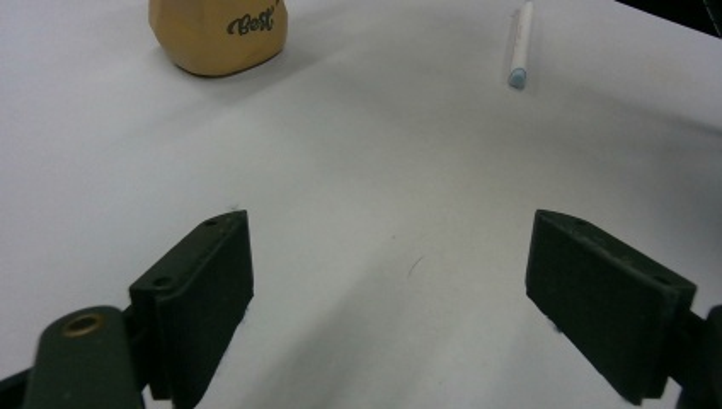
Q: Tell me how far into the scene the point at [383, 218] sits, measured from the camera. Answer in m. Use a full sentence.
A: Measured from the camera, the point at [383, 218] is 0.185 meters away.
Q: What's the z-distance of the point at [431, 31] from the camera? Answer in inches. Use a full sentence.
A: In camera coordinates, the point at [431, 31] has a depth of 12.5 inches.
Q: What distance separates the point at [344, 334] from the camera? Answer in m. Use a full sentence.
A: From where the picture was taken, the point at [344, 334] is about 0.145 meters away.
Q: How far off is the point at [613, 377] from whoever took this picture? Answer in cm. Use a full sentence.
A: The camera is separated from the point at [613, 377] by 7.3 centimeters.
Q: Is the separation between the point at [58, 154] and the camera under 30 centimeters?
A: yes
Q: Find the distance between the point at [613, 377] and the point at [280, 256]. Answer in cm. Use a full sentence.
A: Measured point to point, the point at [613, 377] and the point at [280, 256] are 12.5 centimeters apart.
